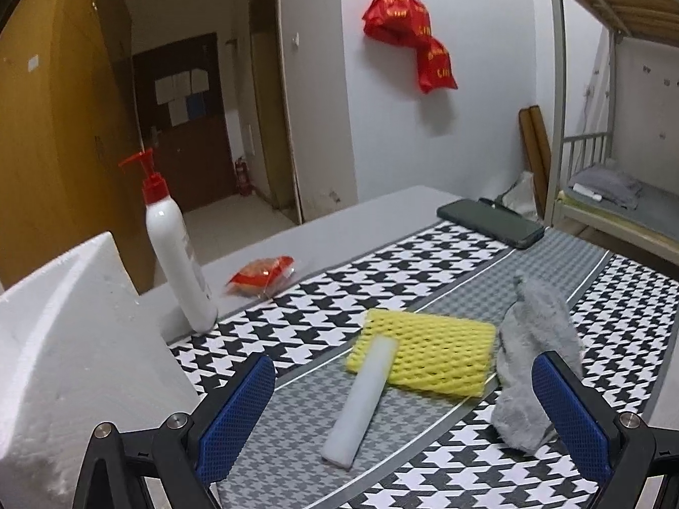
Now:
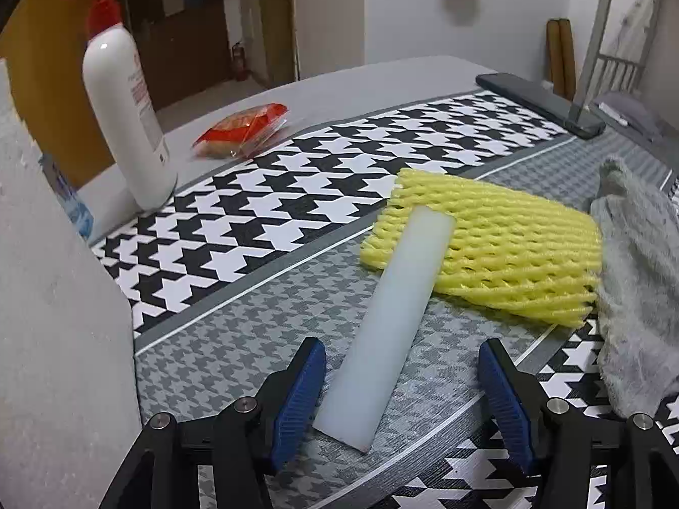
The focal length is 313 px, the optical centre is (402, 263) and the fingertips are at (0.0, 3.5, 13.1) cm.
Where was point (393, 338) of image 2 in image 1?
[361, 408]
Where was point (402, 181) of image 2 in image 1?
[370, 317]
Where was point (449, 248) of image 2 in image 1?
[396, 357]
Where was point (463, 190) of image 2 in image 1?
[405, 321]
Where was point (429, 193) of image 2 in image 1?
[386, 324]
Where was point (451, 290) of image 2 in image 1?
[398, 382]
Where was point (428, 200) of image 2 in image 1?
[385, 329]
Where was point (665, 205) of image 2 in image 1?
[558, 300]
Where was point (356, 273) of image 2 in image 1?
[344, 376]
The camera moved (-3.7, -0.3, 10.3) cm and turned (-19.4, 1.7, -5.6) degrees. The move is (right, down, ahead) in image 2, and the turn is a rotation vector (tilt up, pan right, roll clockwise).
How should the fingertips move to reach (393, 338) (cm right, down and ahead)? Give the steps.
Same point in image 1: (361, 408)
Lens distortion: too large to triangulate
Depth by eye ≈ 11.7 cm
Right of the camera = (x − centre x) × depth ÷ focal length = (393 − 402) × 11.7 ÷ 313 = -0.3 cm
Down from the camera = (y − centre y) × depth ÷ focal length = (338 − 263) × 11.7 ÷ 313 = 2.8 cm
Offset = (right, down, depth) − fingertips = (-0.3, 2.8, 11.7) − (0.0, 3.5, 13.1) = (-0.3, -0.7, -1.4) cm
Between the fingers? yes
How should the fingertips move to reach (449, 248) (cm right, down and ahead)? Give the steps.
Same point in image 1: (396, 357)
Lens distortion: small
Without the rotation = (396, 357) rotated by (19.4, -1.7, 5.6) degrees = (383, 247)
Shift in x = 383 − 449 = -66 px
Pixels from centre = 383 − 402 = -19 px
Depth = (focal length × move right − pixels from centre × move ahead) ÷ shift = (313 × (-3.7) − (-19) × 10.3) ÷ (-66) = (-1158.1 − (-195.7)) ÷ (-66) = -962.4 ÷ (-66) = 14.6 cm
Right of the camera = (x − centre x) × depth ÷ focal length = (449 − 402) × 14.6 ÷ 313 = 2.2 cm
Down from the camera = (y − centre y) × depth ÷ focal length = (248 − 263) × 14.6 ÷ 313 = -0.7 cm
Offset = (right, down, depth) − fingertips = (2.2, -0.7, 14.6) − (0.0, 3.5, 13.1) = (2.2, -4.2, 1.5) cm
Between the fingers? no
